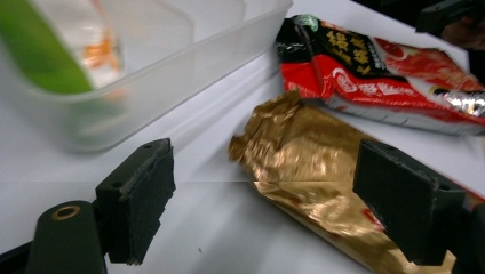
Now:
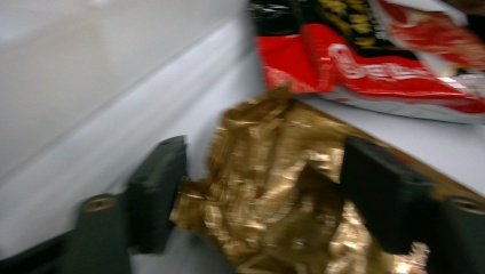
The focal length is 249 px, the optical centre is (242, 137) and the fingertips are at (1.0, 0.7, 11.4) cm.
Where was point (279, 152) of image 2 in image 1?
[290, 131]
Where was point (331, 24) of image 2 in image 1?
[336, 56]
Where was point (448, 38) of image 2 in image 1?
[434, 67]
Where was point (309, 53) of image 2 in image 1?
[316, 73]
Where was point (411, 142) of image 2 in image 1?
[403, 143]
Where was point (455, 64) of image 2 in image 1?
[438, 86]
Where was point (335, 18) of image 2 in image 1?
[341, 52]
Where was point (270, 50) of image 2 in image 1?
[289, 72]
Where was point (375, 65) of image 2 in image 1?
[369, 85]
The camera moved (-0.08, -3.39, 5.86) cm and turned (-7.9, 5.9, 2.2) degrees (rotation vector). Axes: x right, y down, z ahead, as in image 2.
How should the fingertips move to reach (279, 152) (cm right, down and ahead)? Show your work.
Match in image 1: (290, 131)
Lens distortion: small
Corrected for the turn = (290, 131) rotated by (7.9, -5.9, -2.2) degrees = (263, 95)
Disparity in y = 95 - 152 = -57 px
Pixels from centre = 95 - 137 = -42 px
Depth = (focal length * move down - pixels from centre * move ahead) / disparity = (249 * (-3.39) - (-42) * 5.86) / (-57) = (-844.11 - (-246.12)) / (-57) = -597.99 / (-57) = 10.5 cm
Right of the camera = (x - centre x) * depth / focal length = (279 - 242) * 10.5 / 249 = 1.6 cm
Down from the camera = (y - centre y) * depth / focal length = (152 - 137) * 10.5 / 249 = 0.6 cm
Offset = (right, down, depth) - fingertips = (1.6, 0.6, 10.5) - (1.0, 0.7, 11.4) = (0.6, -0.1, -0.9) cm
Between the fingers? yes
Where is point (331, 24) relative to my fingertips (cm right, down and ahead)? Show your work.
Match in image 1: (336, 56)
Lens distortion: small
Corrected for the turn = (336, 56) rotated by (7.9, -5.9, -2.2) degrees = (308, 16)
Disparity in x = 308 - 331 = -23 px
Pixels from centre = 308 - 242 = 66 px
Depth = (focal length * move right - pixels from centre * move ahead) / disparity = (249 * (-0.08) - 66 * 5.86) / (-23) = (-19.92 - 386.76) / (-23) = -406.68 / (-23) = 17.7 cm
Right of the camera = (x - centre x) * depth / focal length = (331 - 242) * 17.7 / 249 = 6.3 cm
Down from the camera = (y - centre y) * depth / focal length = (24 - 137) * 17.7 / 249 = -8.0 cm
Offset = (right, down, depth) - fingertips = (6.3, -8.0, 17.7) - (1.0, 0.7, 11.4) = (5.3, -8.7, 6.3) cm
Between the fingers? no
